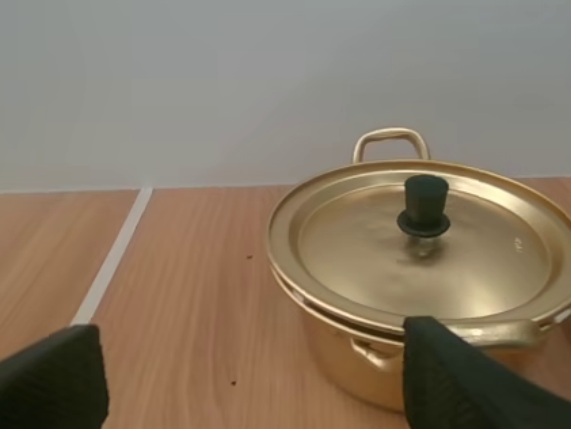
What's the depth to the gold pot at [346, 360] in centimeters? 25.5 centimeters.
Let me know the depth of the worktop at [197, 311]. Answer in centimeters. 35.1 centimeters.
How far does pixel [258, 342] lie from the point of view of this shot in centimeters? 32.2 centimeters.
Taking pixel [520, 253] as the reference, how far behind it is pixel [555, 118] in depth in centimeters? 19.7 centimeters.
